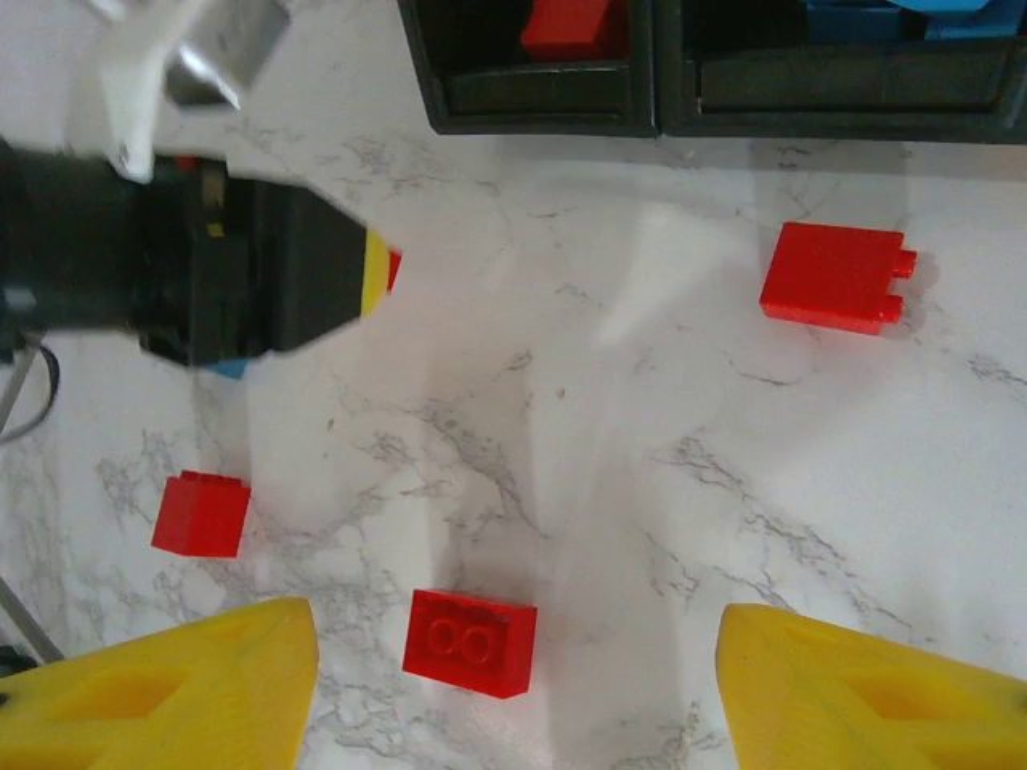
In this image, the depth of the red lego near (x=469, y=642) is roughly 240 mm.
To grasp the red lego near (x=469, y=642), the gripper must open about 33 mm.
Measured end to end, the red lego near (x=469, y=642) is approximately 51 mm.
